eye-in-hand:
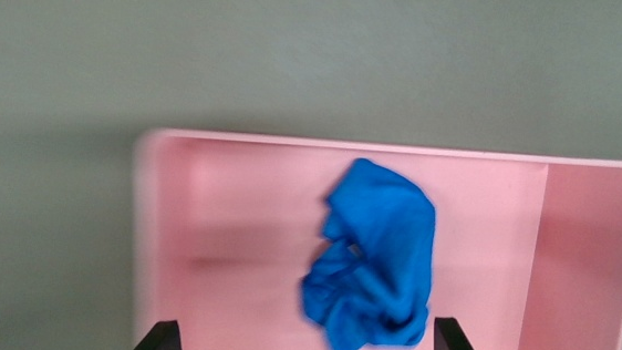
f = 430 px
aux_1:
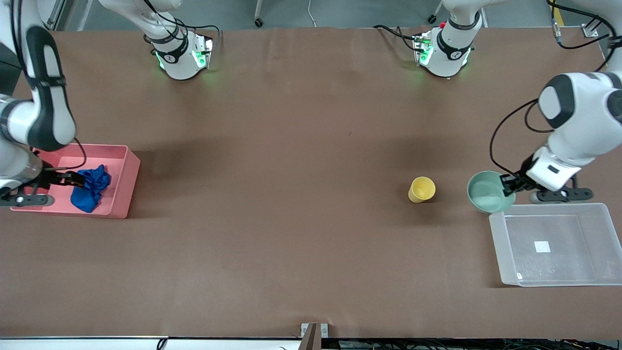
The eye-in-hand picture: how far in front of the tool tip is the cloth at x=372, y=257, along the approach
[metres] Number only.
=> 0.171
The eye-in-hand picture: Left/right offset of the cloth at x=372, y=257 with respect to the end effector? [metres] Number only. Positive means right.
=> 0.041
